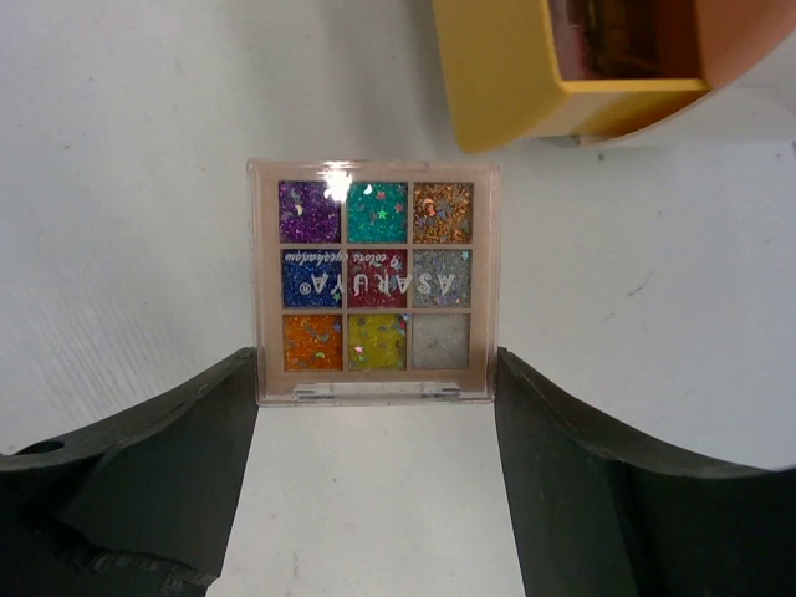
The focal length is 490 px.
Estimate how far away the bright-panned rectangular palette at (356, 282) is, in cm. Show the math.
Actual span ≈ 7.5 cm
Edges: (255, 282), (496, 282)
Span in pixels = 496 - 255 = 241 px
Distance from the camera = focal length × actual span / span in pixels = 490 × 7.5 / 241 = 15.2 cm
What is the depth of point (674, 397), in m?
0.398
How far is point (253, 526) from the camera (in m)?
0.299
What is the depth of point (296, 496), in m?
0.306
